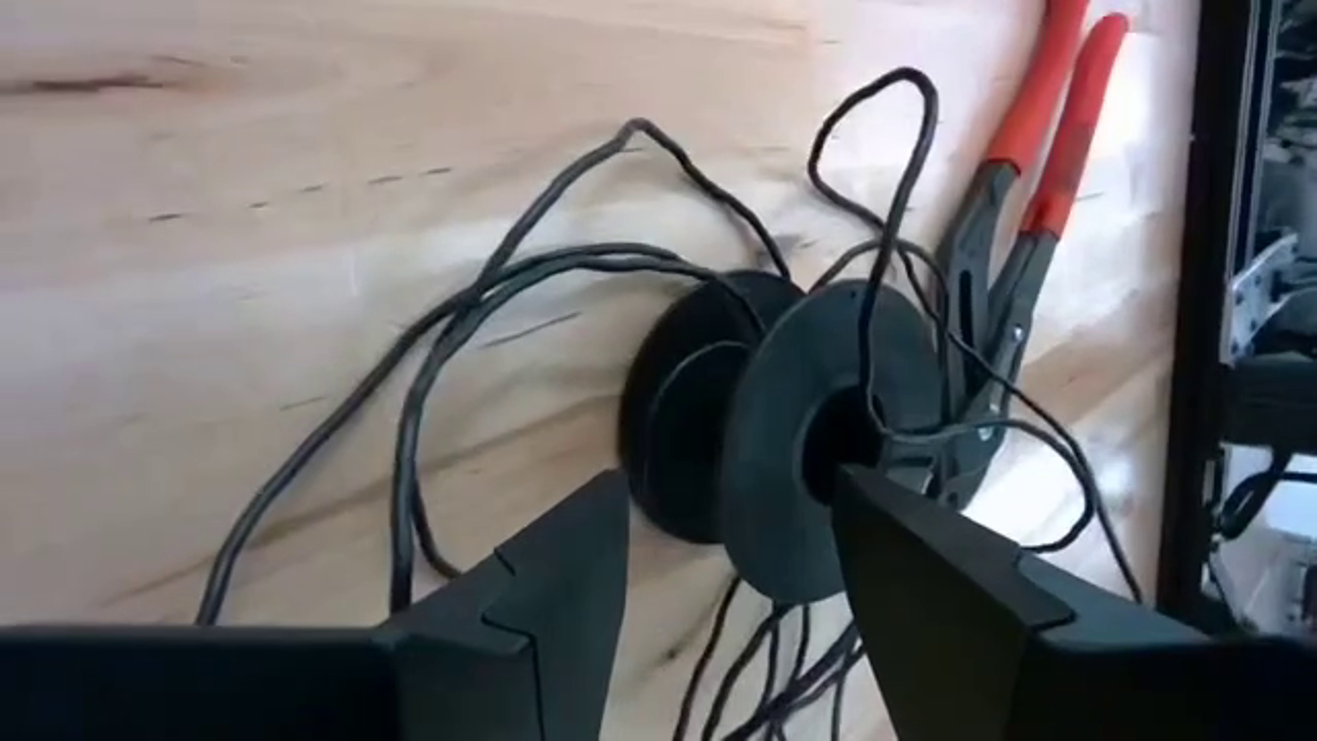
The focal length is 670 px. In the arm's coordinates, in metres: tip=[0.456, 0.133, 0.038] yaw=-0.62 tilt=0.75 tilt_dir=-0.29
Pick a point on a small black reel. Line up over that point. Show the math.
Small black reel: at (793, 464)
Spot straight below the gripper: (582, 449)
Gap right in the picture ≈ 0.026 m
Gap up in the picture ≈ -0.001 m
Picture right, in the arm's axes = (cos(yaw), sin(yaw)) = (cos(-0.62), sin(-0.62)) = (0.814, -0.581)
Picture up, in the arm's axes = (-sin(yaw), cos(yaw)) = (0.581, 0.814)
Move = gap right × picture right + gap up × picture up = 0.026 × (0.814, -0.581) + (-0.001) × (0.581, 0.814) = (0.021, -0.016) m
Goal = tip + move = (0.456, 0.133) + (0.021, -0.016) = (0.477, 0.117) m
Length of the move = √(0.021² + (-0.016)²) = 0.026 m
Lined up already (within 0.02 m)? 0.026 ≥ 0.02, so no
